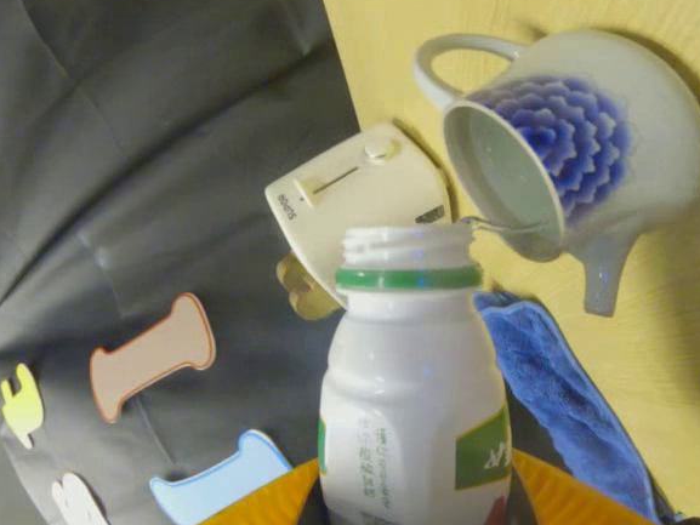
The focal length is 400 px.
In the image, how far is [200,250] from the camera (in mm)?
684

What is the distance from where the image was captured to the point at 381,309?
89 mm

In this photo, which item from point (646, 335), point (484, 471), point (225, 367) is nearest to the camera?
point (484, 471)

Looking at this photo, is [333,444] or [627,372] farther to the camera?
[627,372]

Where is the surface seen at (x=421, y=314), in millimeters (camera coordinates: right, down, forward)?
(16, 14, 87)

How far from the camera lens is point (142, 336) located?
25.68 inches

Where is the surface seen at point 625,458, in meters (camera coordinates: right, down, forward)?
(0.266, 0.220, 0.263)

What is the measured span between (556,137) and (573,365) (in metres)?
0.315

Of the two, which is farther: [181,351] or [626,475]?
[181,351]

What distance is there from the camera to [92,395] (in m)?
0.639

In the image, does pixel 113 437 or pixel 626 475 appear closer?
pixel 626 475

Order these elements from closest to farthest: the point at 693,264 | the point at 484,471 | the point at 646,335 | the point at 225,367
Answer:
the point at 484,471 < the point at 693,264 < the point at 646,335 < the point at 225,367

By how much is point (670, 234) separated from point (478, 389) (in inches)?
5.57

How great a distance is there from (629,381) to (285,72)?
68.5 cm

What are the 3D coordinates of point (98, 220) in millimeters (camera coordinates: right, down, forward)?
(-538, -110, 697)

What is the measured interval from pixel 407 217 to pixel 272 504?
11.42 inches

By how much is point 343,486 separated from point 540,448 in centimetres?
47.7

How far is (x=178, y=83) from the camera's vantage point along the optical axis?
0.544 meters

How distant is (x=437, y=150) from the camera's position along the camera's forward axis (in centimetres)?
33.9

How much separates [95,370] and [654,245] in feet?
2.949

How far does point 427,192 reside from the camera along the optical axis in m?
0.337

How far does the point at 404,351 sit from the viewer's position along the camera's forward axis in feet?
0.280

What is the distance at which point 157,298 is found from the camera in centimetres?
67.5
